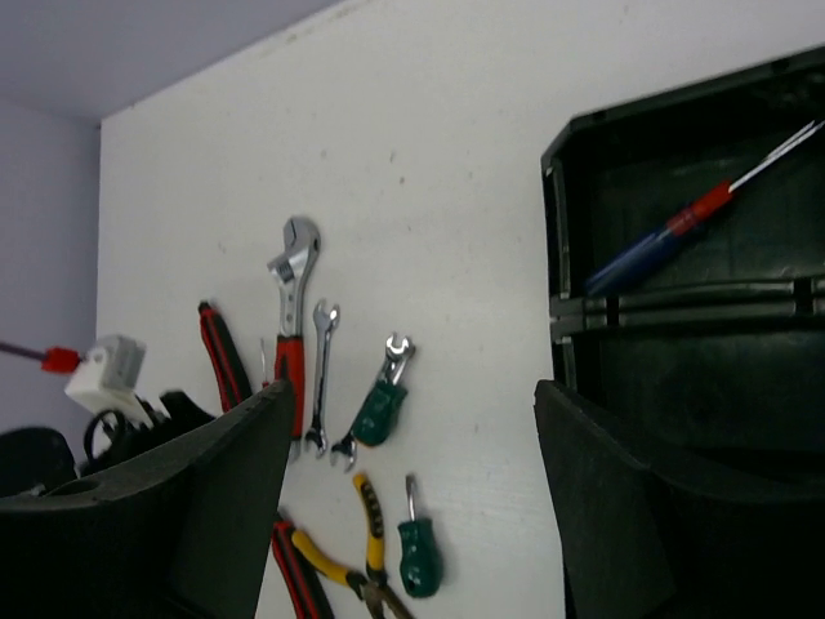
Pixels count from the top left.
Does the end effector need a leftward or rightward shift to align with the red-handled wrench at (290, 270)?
Left.
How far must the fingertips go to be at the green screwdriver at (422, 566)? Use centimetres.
31.4 cm.
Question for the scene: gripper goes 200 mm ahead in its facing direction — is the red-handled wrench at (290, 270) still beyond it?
Yep.
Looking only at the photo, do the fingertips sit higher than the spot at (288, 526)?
Yep.
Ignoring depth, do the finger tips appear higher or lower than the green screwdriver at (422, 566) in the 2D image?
Higher.
